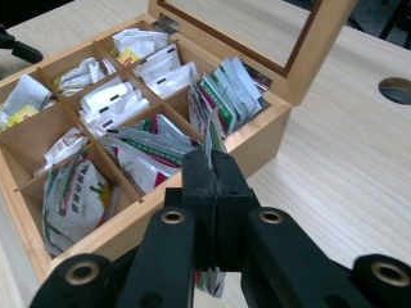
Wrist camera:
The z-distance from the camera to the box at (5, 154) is 23.1 cm.
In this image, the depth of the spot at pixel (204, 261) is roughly 8.3 cm.
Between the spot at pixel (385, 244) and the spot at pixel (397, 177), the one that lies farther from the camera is the spot at pixel (397, 177).
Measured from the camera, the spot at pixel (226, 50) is 27.8 cm away.
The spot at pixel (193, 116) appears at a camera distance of 26.2 cm.
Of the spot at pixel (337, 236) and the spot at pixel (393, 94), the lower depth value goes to the spot at pixel (337, 236).
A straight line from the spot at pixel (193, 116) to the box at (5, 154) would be 17.2 cm long.
